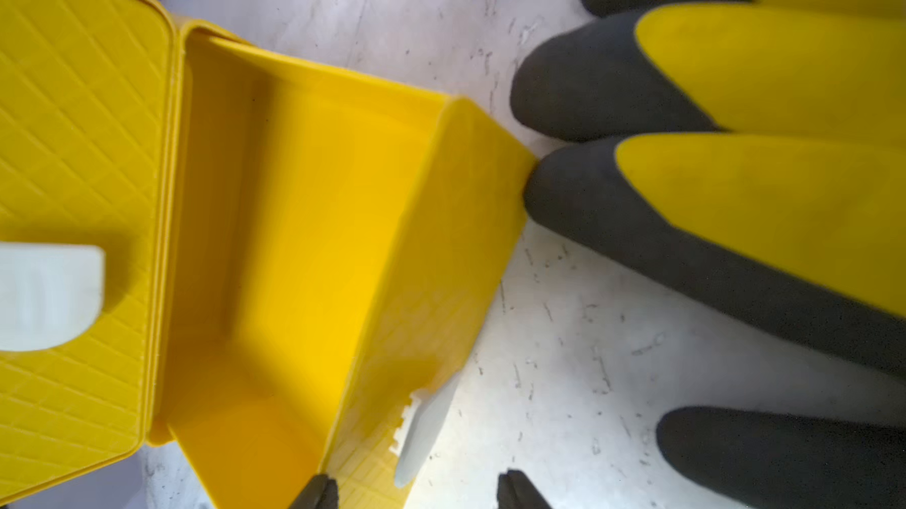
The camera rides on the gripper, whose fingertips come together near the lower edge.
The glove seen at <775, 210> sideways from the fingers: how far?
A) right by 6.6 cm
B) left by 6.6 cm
A) right by 6.6 cm
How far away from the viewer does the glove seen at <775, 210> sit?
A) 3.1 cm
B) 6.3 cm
B) 6.3 cm
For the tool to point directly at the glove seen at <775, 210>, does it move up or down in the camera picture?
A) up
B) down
A) up
